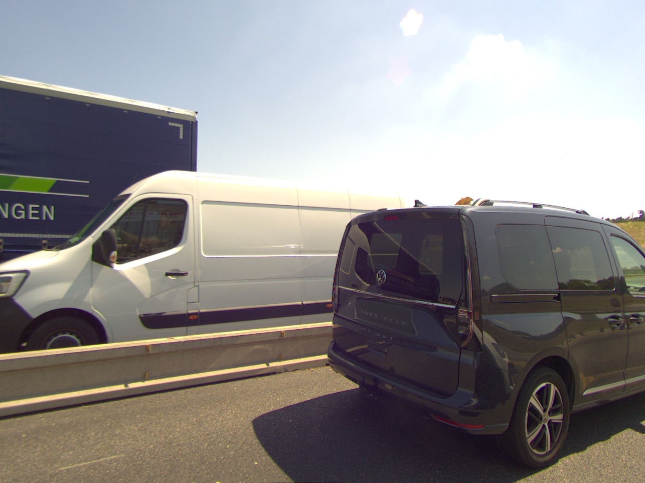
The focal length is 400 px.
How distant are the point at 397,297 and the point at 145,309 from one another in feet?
11.6

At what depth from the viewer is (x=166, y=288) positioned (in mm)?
4695

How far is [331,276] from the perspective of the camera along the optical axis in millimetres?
1953

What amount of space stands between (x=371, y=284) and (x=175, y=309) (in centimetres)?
339

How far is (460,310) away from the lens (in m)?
2.48

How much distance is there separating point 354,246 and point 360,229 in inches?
4.8

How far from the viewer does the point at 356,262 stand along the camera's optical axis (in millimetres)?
2154

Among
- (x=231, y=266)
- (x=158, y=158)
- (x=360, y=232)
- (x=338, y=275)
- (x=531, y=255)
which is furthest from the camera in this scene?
(x=158, y=158)

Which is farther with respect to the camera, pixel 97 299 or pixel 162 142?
pixel 162 142

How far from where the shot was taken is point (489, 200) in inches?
122

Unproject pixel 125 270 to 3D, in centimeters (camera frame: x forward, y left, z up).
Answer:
(450, 227, -32)

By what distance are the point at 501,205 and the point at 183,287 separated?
11.9 feet

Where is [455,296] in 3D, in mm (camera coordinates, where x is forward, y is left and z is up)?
(2365, -783, -311)

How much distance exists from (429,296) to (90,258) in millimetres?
4362

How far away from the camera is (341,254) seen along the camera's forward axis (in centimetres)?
207

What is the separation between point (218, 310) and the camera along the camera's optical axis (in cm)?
506

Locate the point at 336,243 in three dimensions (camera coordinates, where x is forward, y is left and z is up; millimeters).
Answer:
(2019, -70, -10)

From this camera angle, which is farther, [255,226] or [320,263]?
[255,226]

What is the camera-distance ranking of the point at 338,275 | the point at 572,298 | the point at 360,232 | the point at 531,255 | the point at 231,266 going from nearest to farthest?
1. the point at 338,275
2. the point at 360,232
3. the point at 531,255
4. the point at 572,298
5. the point at 231,266

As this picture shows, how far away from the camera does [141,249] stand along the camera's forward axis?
4.74 meters

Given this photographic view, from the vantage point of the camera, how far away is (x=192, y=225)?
16.6ft

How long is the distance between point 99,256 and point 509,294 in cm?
453

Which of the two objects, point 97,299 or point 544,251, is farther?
point 97,299
